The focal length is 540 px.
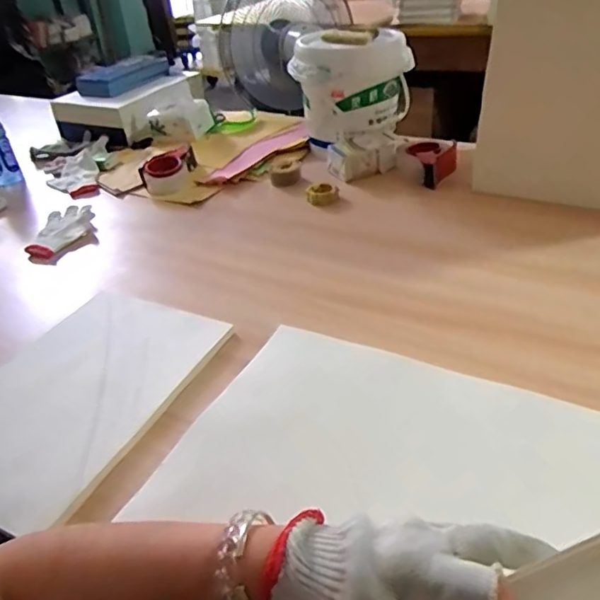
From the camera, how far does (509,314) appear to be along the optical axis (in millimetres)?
776

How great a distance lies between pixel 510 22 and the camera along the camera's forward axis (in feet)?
3.084

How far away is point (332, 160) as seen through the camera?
1.207 m

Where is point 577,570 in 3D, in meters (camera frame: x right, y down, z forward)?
(0.145, 0.142, 0.281)

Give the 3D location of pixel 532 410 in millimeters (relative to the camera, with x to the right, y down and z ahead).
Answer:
(200, 95, 462)

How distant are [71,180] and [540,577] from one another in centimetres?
127.7

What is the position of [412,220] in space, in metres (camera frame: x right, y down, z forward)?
(0.216, -0.152, 1.027)

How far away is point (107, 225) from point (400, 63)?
71.3cm

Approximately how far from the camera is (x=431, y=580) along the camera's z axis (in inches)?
11.36

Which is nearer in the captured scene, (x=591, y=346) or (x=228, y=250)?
(x=591, y=346)

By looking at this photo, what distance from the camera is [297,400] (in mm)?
487

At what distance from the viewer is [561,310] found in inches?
30.10

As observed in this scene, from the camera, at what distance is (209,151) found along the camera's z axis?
4.245 feet

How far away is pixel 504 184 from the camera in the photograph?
1082 mm

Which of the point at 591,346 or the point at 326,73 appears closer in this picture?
the point at 591,346

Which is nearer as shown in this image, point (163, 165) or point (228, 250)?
point (228, 250)

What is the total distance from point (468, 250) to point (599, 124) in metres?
0.351

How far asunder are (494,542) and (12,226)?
46.04 inches

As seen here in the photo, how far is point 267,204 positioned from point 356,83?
1.061 feet

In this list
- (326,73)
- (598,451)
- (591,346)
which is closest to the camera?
(598,451)

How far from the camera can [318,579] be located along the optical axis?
0.304m

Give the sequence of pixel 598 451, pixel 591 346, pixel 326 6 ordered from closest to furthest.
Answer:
pixel 598 451 → pixel 591 346 → pixel 326 6

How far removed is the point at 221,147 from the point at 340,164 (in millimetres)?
324
